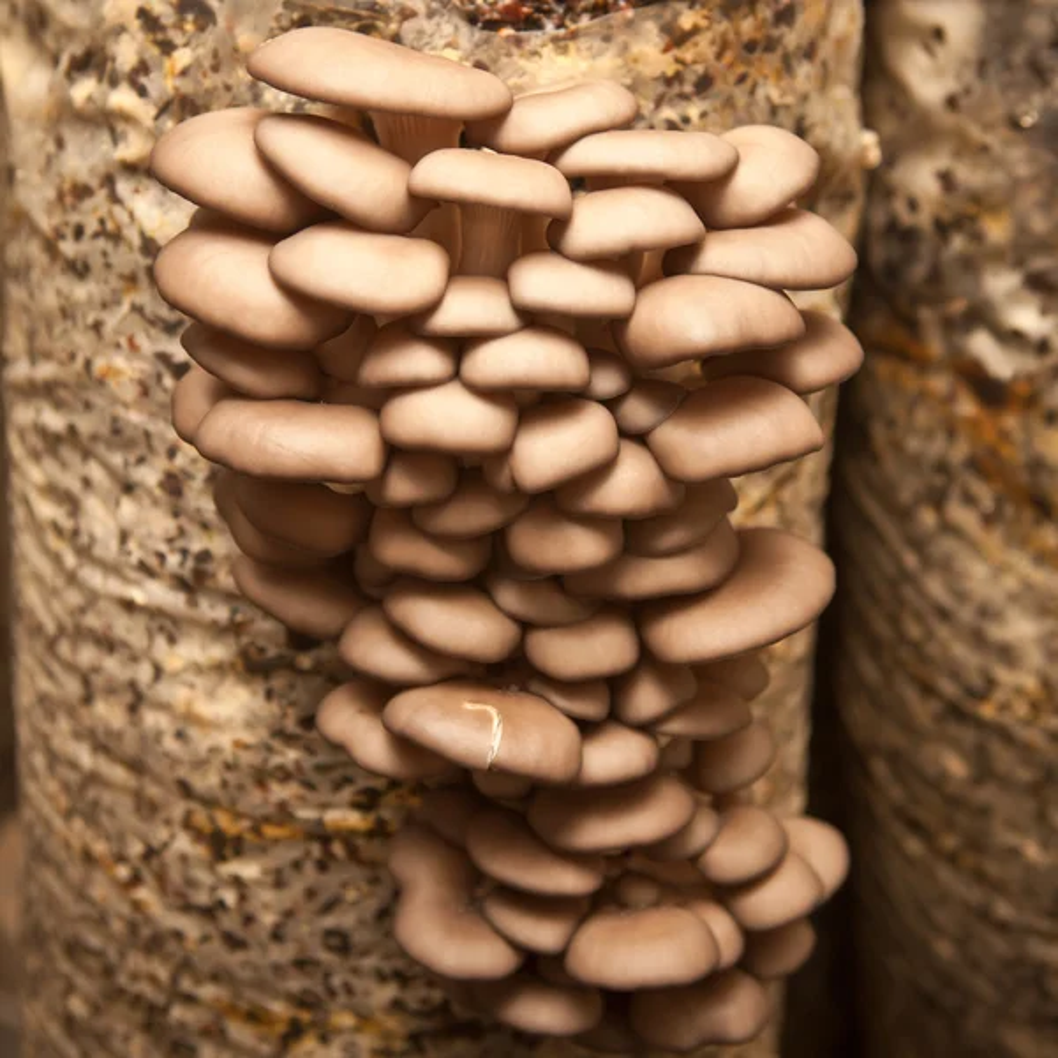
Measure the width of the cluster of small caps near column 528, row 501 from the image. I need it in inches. My estimate is 7.5 inches.
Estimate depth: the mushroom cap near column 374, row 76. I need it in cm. Estimated at 56.2 centimetres.
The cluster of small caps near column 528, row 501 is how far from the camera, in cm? 61.7 centimetres or so.
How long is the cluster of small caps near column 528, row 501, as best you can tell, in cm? around 30.2 centimetres
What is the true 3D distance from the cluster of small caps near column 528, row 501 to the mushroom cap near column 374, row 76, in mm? Estimated: 131 millimetres.
